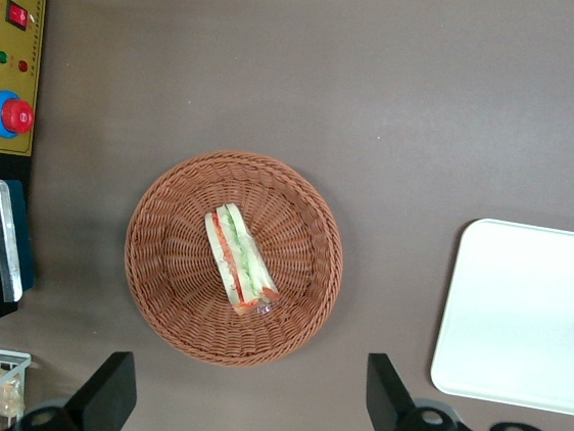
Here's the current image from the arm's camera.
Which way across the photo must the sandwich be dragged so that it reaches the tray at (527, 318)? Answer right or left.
right

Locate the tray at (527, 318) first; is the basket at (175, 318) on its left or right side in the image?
left

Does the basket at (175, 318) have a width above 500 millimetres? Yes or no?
no

